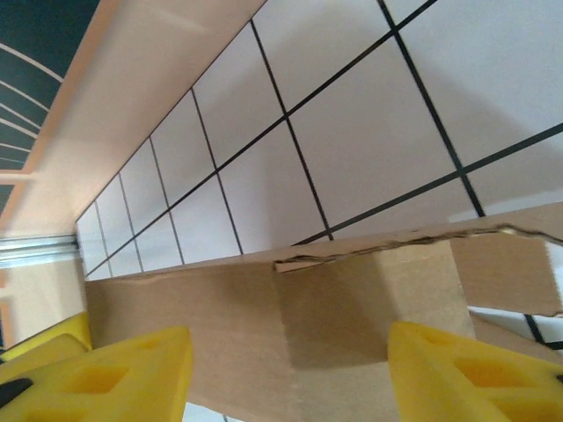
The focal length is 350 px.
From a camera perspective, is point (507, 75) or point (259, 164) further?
point (259, 164)

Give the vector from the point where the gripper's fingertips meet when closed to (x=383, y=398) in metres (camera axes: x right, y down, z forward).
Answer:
(0.025, 0.015, 0.000)

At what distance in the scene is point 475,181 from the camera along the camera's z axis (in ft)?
0.64

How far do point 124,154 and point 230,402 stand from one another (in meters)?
0.42

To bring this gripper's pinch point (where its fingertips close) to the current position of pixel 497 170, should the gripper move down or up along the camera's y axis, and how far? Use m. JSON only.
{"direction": "up", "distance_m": 0.058}

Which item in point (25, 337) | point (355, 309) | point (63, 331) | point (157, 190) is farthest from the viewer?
point (25, 337)

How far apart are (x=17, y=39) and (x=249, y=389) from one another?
299mm

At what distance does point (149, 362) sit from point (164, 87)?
0.34 meters

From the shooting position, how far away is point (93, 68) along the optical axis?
30.1cm

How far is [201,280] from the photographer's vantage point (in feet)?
0.38

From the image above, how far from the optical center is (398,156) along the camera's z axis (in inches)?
8.75

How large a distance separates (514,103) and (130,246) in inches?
18.01

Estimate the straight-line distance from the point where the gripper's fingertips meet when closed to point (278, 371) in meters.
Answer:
0.009

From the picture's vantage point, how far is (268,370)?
98 mm

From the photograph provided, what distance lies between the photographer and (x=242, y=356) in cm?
10.5

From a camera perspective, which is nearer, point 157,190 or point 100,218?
point 157,190

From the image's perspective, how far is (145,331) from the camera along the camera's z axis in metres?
0.15

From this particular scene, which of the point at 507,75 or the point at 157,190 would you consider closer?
the point at 507,75

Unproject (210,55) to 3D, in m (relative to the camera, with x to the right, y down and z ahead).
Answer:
(-0.068, -0.152, 0.331)

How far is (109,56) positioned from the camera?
294 mm

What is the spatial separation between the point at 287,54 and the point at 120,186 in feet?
1.07

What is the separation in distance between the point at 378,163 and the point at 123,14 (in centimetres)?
22.0

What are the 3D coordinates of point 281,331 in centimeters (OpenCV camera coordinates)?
(0.0, 3.1, 9.3)

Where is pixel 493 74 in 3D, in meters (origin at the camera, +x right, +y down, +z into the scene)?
(0.114, -0.076, 0.185)

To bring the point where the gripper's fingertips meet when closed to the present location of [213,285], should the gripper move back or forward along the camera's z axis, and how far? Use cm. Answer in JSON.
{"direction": "forward", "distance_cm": 1.9}

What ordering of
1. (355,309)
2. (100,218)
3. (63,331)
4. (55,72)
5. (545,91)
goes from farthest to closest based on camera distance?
1. (100,218)
2. (55,72)
3. (63,331)
4. (545,91)
5. (355,309)

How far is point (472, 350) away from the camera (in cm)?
7.2
